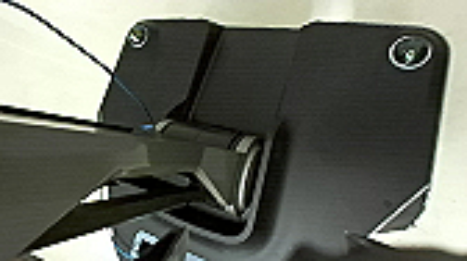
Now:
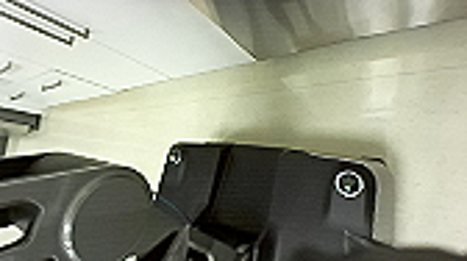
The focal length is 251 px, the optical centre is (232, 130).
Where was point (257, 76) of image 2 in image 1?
out of view
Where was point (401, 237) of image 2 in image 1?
hidden
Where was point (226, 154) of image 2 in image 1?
[216, 34]
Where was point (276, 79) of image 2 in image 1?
out of view
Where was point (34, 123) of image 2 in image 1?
out of view
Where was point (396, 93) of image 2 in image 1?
out of view
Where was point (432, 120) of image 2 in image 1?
out of view
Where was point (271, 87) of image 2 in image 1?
out of view
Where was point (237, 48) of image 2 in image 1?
out of view
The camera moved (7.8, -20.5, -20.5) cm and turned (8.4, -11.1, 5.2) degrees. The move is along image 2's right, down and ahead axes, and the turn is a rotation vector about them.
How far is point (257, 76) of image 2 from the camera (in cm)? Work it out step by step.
In image 1: out of view, so can't triangulate
Depth ≈ 106.4 cm
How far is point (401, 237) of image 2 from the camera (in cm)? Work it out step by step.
In image 1: hidden, so can't triangulate
Depth ≈ 69.4 cm
